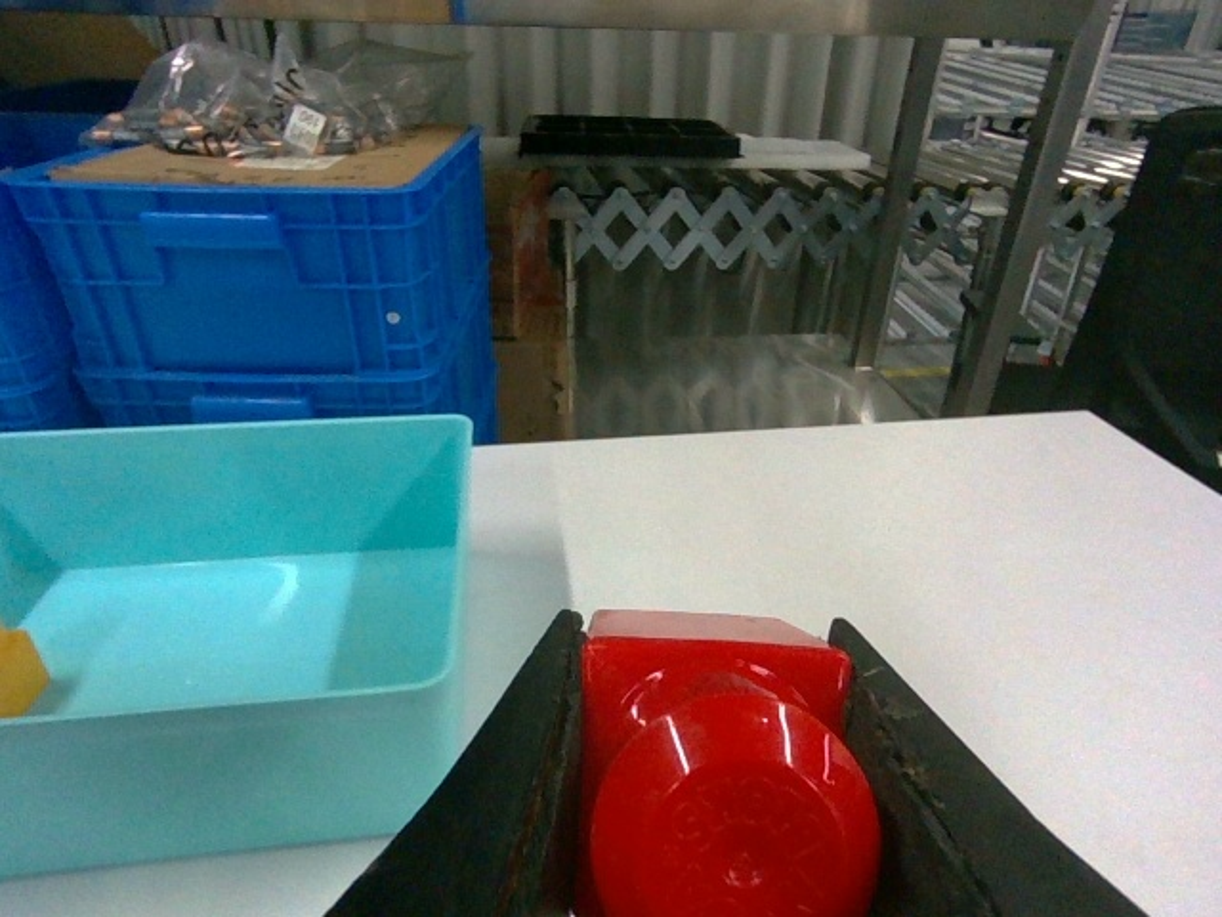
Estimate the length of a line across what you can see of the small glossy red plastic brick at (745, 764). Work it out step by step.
Real span ≈ 2.6 cm
Edges: (583, 764), (856, 764)
Span in pixels = 856 - 583 = 273 px
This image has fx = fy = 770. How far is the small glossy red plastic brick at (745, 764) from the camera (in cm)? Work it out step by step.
Depth = focal length × real span / span in pixels = 770 × 2.6 / 273 = 7.3 cm
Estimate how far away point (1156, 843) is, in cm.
37.2
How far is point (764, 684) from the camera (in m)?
0.085
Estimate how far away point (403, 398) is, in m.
0.681
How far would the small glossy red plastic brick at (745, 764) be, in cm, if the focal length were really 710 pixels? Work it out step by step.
Depth = focal length × real span / span in pixels = 710 × 2.6 / 273 = 6.8 cm
